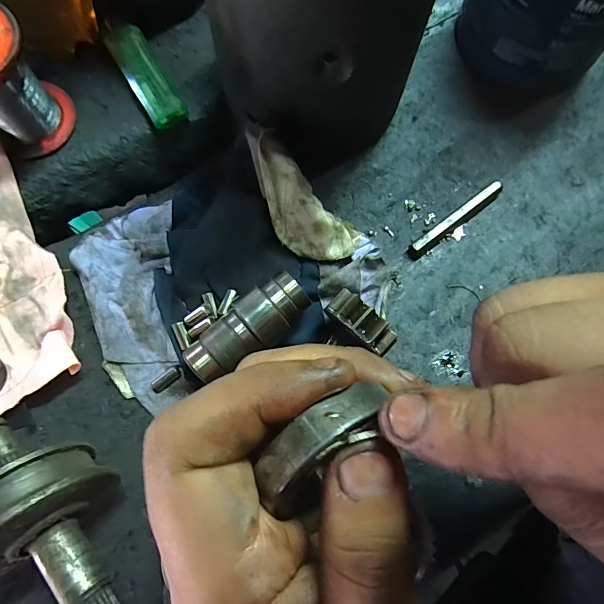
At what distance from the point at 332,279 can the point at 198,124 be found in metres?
0.136

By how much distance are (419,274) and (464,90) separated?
12.9cm

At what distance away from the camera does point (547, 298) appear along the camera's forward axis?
0.305 feet

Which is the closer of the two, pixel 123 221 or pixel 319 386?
pixel 319 386

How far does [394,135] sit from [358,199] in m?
0.049

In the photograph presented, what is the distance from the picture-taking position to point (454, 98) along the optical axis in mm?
267

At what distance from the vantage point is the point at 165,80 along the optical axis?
25.6cm

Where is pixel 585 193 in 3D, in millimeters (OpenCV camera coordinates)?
(179, -67, 251)

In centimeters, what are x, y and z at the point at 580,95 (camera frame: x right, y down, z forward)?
(18.5, -13.5, 27.0)

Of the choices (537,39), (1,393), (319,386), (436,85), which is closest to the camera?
(319,386)

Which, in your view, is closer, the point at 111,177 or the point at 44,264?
the point at 44,264

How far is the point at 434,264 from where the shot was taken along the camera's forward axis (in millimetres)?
241

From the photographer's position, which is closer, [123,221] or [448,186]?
[123,221]

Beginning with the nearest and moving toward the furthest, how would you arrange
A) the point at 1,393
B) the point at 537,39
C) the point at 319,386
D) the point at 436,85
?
the point at 319,386 < the point at 1,393 < the point at 537,39 < the point at 436,85

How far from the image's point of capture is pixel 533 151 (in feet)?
0.853

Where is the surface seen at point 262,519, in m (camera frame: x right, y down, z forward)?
(-0.008, 0.047, 0.080)

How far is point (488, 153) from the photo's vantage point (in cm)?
26.1

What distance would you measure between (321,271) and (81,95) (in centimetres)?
18.9

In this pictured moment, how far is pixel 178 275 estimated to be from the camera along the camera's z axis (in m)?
0.214

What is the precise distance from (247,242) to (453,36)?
210 millimetres

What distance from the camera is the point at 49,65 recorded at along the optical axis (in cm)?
26.0

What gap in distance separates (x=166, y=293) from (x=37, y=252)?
0.078 meters

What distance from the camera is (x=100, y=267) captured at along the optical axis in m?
0.223
